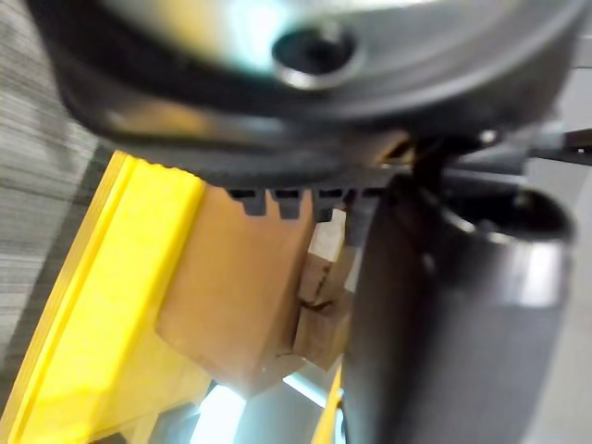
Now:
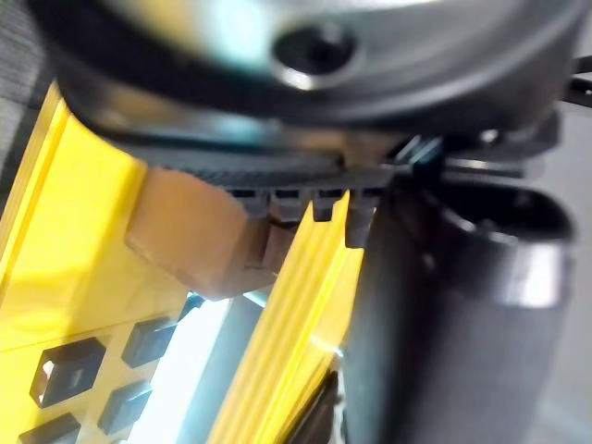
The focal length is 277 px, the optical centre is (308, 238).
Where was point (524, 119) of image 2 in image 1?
on the gripper
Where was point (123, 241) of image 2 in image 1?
[153, 329]
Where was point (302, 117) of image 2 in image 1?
on the gripper
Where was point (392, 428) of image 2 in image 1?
on the gripper
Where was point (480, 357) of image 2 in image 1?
moved
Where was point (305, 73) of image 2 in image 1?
moved
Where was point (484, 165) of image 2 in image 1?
moved
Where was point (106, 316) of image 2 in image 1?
[132, 409]
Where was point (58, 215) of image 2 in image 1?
[94, 311]
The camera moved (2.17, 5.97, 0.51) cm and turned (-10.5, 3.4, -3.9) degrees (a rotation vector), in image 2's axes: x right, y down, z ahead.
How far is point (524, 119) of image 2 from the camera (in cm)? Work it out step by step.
Match in image 1: it moves with the camera, so can't triangulate
Depth by eye ≈ 4.8 cm
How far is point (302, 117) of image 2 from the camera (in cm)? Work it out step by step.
Match in image 1: it moves with the camera, so can't triangulate
Depth by eye ≈ 4.7 cm
